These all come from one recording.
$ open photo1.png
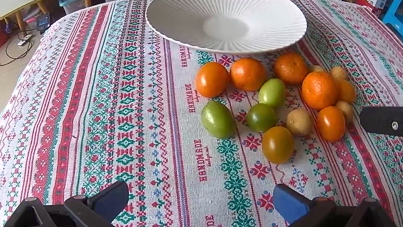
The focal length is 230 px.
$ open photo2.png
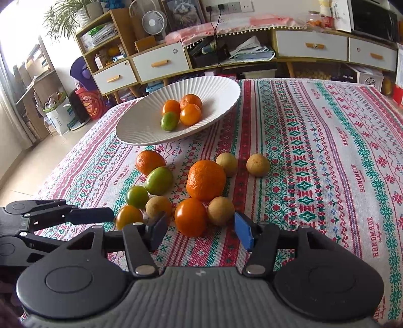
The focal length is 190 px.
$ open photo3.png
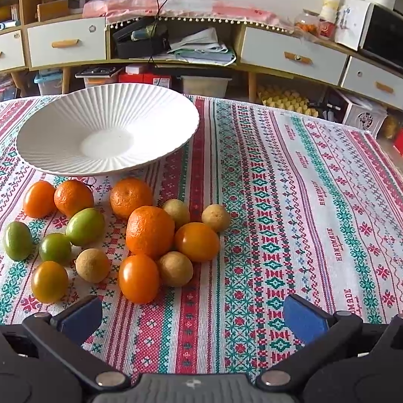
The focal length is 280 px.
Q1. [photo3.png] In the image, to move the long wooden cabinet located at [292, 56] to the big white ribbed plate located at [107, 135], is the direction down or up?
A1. down

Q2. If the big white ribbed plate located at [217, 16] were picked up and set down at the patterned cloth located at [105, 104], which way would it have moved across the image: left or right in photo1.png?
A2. left

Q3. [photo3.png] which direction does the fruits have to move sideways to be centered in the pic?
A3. right

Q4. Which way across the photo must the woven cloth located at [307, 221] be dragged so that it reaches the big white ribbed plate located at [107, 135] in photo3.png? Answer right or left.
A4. left

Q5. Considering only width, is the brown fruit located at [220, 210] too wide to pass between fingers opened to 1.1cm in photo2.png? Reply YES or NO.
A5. YES

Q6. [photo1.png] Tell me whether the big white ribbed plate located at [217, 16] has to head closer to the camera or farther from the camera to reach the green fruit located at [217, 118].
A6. closer

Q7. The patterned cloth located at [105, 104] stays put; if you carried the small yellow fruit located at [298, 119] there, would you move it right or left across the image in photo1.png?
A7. left

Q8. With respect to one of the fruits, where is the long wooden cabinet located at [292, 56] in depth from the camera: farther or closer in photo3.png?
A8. farther

